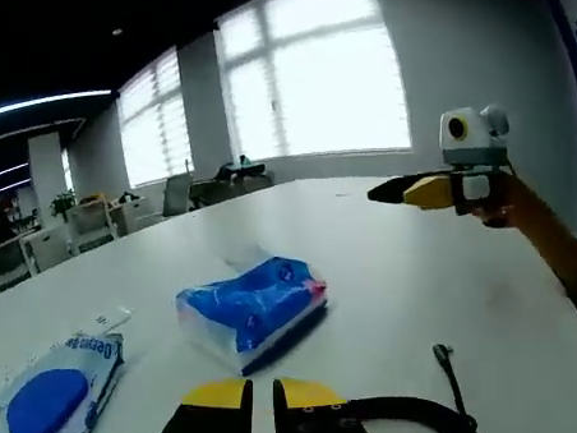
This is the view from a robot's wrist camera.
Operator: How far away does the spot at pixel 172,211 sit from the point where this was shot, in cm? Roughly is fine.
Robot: The depth is 243 cm.
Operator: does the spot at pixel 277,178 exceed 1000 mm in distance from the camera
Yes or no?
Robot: yes
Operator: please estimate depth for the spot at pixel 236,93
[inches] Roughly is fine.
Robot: Looks like 102 in.
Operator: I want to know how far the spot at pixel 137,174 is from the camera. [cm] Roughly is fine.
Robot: Estimated at 387 cm.
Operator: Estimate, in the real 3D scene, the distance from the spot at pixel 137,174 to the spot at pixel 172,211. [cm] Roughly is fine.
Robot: About 207 cm, straight-line.
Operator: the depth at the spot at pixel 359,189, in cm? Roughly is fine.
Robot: The spot at pixel 359,189 sits about 114 cm away.
